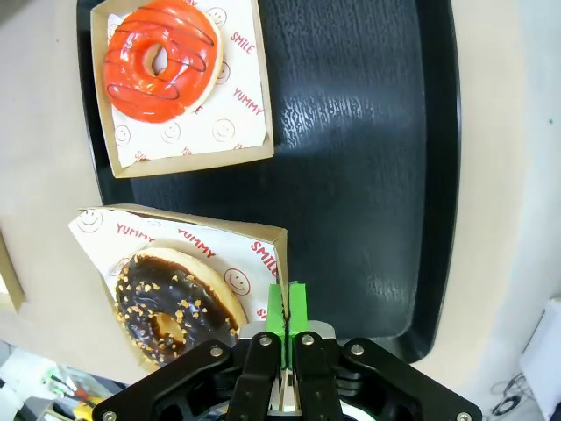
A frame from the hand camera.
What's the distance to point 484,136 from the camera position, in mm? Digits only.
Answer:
216
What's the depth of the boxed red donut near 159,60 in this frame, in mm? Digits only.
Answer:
200
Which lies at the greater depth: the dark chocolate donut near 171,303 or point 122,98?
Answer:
point 122,98
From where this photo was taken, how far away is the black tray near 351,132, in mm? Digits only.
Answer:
227
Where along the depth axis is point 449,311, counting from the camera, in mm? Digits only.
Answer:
278
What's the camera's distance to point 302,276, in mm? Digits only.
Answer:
278
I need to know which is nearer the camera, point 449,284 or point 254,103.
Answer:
point 254,103
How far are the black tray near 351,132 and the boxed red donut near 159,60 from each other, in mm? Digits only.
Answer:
151
